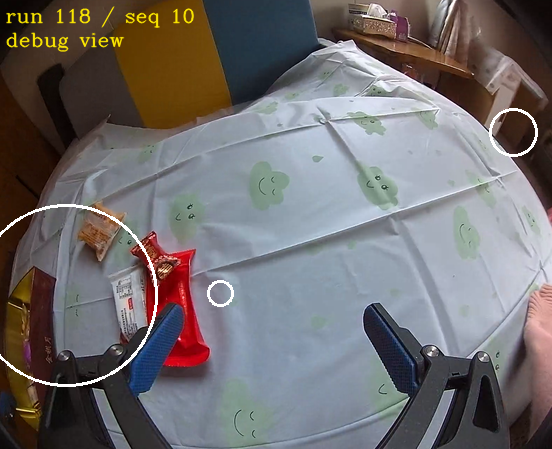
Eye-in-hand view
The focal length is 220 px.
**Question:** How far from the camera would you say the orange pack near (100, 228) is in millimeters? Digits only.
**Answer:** 217

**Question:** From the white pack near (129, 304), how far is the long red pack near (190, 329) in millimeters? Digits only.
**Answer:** 80

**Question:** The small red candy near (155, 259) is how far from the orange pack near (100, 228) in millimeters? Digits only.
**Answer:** 128

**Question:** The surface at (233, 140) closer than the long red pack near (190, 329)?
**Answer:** No.

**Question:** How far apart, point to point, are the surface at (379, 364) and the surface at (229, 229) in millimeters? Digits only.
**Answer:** 187

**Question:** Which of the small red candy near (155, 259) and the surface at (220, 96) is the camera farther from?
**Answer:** surface at (220, 96)

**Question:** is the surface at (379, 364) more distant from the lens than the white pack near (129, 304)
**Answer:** No.

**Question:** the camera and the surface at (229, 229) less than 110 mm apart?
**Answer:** No.

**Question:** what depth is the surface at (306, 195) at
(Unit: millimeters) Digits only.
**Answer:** 223

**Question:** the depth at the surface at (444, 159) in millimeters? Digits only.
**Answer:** 230

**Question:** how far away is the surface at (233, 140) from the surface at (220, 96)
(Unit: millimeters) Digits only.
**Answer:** 581

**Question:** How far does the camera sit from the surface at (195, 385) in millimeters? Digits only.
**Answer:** 137

